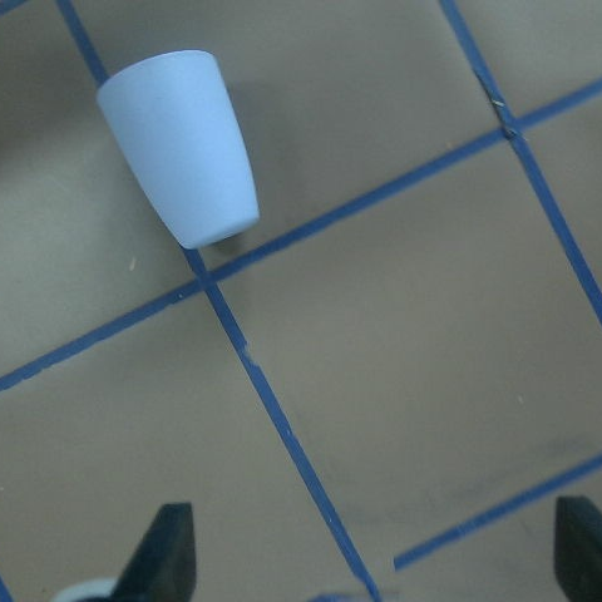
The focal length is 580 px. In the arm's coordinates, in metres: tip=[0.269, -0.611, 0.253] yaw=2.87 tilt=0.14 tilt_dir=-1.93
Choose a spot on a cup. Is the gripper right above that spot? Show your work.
Cup: pixel (167, 109)
Where the gripper would land: (344, 397)
Offset right in the picture ≈ -0.101 m
Offset up in the picture ≈ 0.180 m
Picture right, in the arm's axes = (cos(yaw), sin(yaw)) = (cos(2.87), sin(2.87)) = (-0.963, 0.268)
Picture up, in the arm's axes = (-sin(yaw), cos(yaw)) = (-0.268, -0.963)
Move = offset right · picture right + offset up · picture up = -0.101 · (-0.963, 0.268) + 0.180 · (-0.268, -0.963) = (0.049, -0.200) m
Goal = tip + move = (0.269, -0.611) + (0.049, -0.200) = (0.318, -0.811) m
Distance to move = √(0.049² + (-0.200)²) = 0.206 m
Lined up (within 0.02 m)? 0.206 ≥ 0.02, so no
